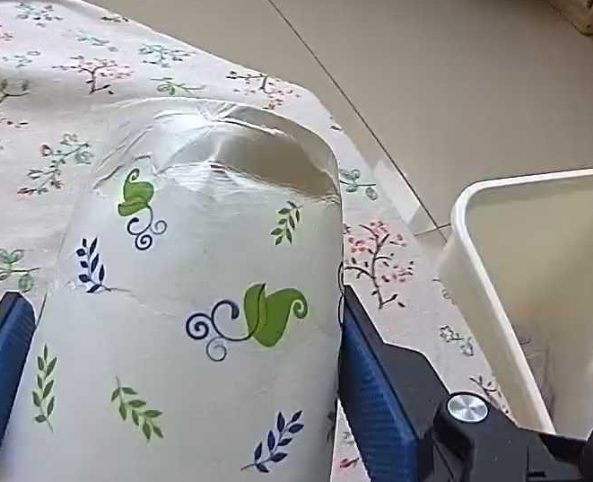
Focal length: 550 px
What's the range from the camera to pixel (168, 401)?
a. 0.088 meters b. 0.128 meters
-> a.
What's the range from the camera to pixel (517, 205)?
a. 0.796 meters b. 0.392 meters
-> b.
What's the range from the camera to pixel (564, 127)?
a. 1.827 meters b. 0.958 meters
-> b.
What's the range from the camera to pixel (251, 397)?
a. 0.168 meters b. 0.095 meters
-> b.
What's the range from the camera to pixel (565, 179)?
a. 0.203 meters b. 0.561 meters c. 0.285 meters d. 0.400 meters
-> d.
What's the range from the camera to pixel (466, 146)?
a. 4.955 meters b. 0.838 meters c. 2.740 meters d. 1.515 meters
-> b.
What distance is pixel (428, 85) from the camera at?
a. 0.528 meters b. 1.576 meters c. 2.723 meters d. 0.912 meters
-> d.
